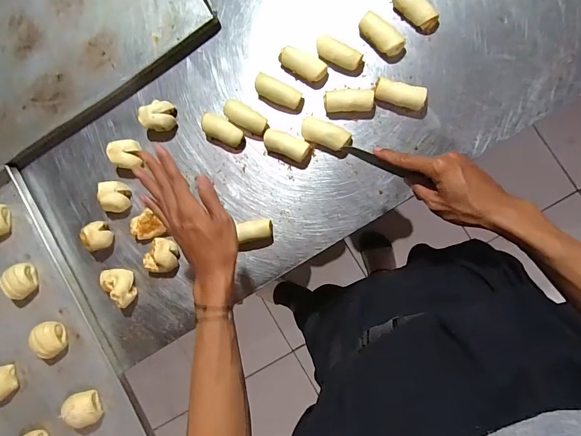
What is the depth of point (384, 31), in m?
0.589
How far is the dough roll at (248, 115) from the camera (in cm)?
63.9
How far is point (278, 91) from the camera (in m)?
0.613
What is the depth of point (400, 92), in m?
0.575
